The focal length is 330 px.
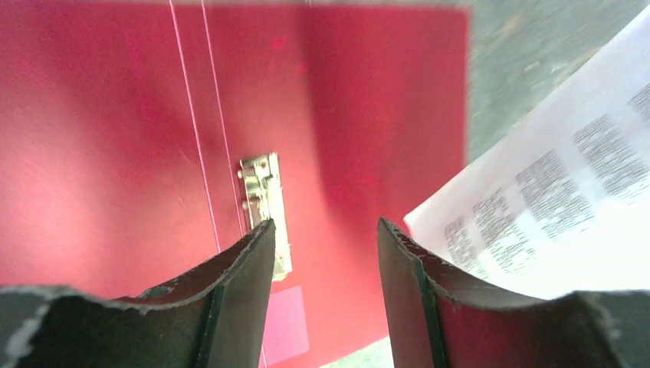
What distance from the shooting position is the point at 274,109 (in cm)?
24.9

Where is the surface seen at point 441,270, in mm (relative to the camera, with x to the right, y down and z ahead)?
(30, 23, 89)

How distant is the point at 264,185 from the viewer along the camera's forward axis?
0.257m

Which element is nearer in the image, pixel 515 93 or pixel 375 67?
pixel 375 67

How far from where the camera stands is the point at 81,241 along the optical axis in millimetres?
213

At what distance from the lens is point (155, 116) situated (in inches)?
8.49

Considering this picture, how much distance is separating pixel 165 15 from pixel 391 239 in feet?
0.648

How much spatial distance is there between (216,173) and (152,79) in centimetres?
7.3

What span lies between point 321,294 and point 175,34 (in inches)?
9.34

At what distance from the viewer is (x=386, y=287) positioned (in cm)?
12.2

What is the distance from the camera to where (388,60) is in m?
0.282

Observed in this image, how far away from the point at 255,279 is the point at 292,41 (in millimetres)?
194

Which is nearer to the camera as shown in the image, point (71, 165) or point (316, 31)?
point (71, 165)

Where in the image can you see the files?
[552,199]

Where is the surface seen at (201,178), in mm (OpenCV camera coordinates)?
(-92, -5, 237)

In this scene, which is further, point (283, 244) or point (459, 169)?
point (459, 169)

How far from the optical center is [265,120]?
0.248 meters

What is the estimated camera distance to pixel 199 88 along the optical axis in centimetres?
22.3

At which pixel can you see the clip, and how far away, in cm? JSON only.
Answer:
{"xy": [264, 203], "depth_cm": 26.1}

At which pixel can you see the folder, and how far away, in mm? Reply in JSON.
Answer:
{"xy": [115, 153], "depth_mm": 210}
